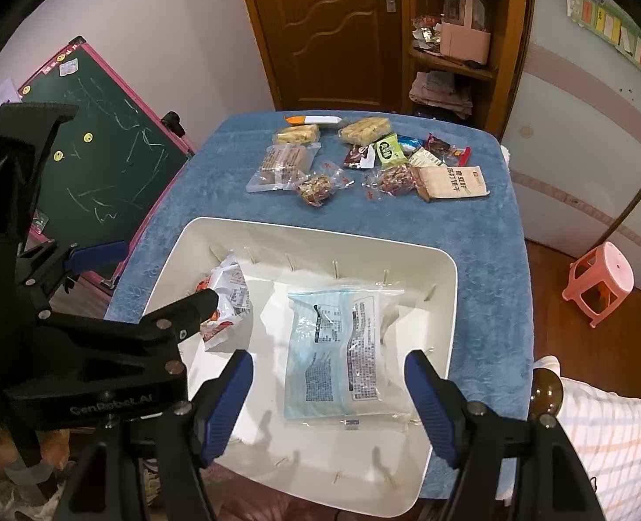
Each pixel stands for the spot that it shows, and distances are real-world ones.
**Please give distance of the spot at (292,308) from the spot at (299,215). A rough figure will do.**
15 cm

**Please give distance of the spot at (243,215) from the spot at (326,63). A rough figure will do.**
141 cm

**Please give distance of the spot at (211,215) from the spot at (179,112). A rough figure will do.**
93 cm

**how about the spot at (265,428), is it farther than 50 cm from the camera**
no

**How far away does the spot at (292,308) sit from the point where this was shot? A rough figure will do.**
32 cm

**what is distance of the spot at (326,63) to the camera
A rough figure will do.**
128 cm

**Is the spot at (179,112) or is the spot at (243,215) the farther one from the camera?**
the spot at (179,112)

